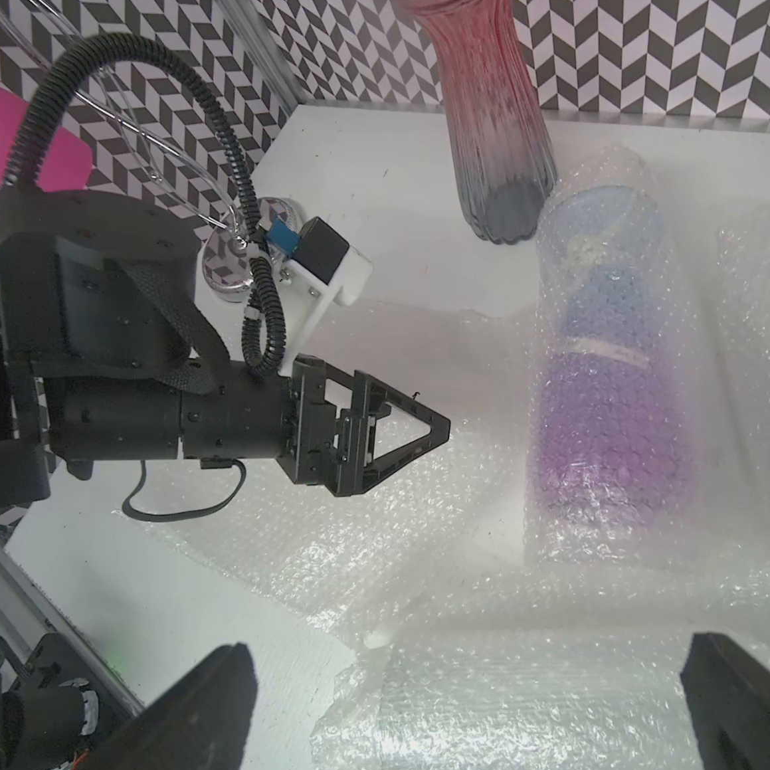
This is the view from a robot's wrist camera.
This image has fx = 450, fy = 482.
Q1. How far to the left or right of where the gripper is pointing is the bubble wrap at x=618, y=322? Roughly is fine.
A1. The off-center distance of the bubble wrap at x=618, y=322 from the gripper centerline is 13 centimetres right.

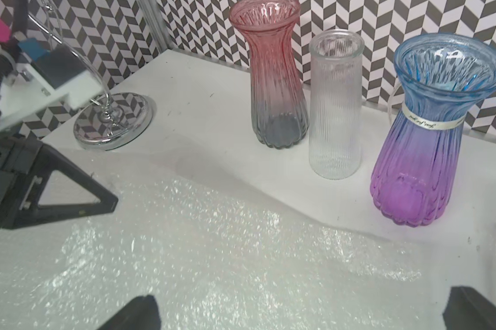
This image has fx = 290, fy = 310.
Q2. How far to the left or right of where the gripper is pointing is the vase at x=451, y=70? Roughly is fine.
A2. The off-center distance of the vase at x=451, y=70 from the gripper centerline is 18 centimetres right.

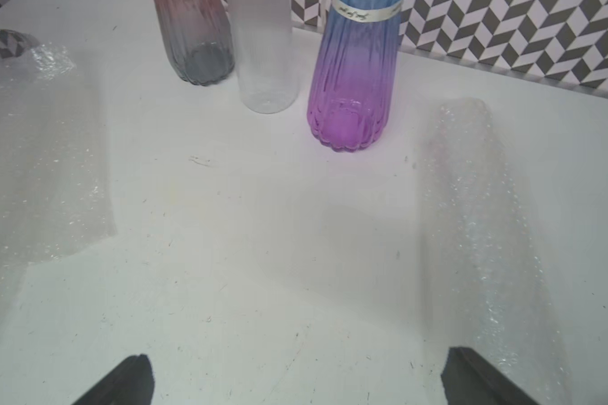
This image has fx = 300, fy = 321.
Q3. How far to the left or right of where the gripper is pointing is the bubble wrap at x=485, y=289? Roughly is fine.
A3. The off-center distance of the bubble wrap at x=485, y=289 from the gripper centerline is 18 centimetres right.

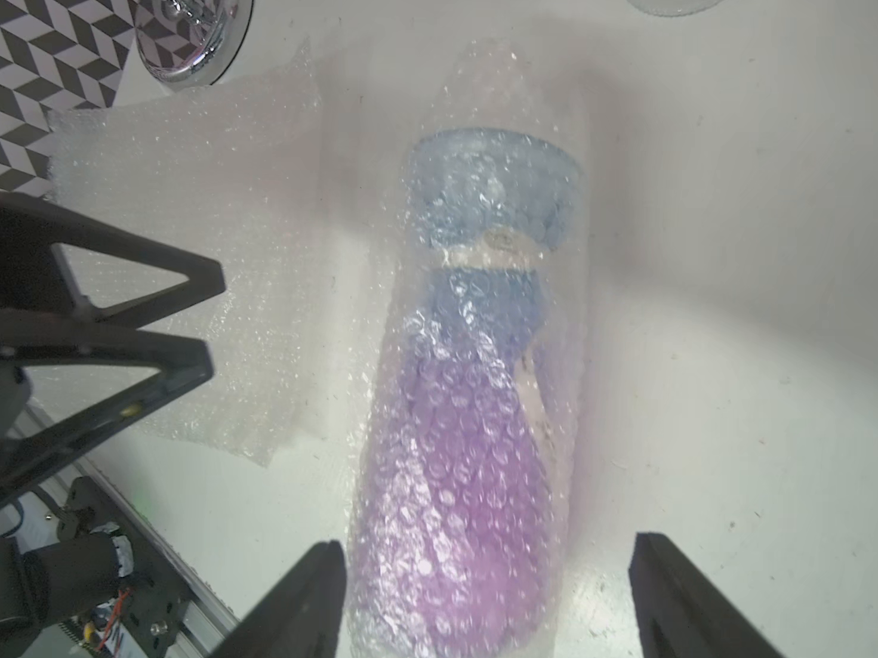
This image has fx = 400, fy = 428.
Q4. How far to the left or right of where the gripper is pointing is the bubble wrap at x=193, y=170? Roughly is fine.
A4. The off-center distance of the bubble wrap at x=193, y=170 from the gripper centerline is 26 centimetres left.

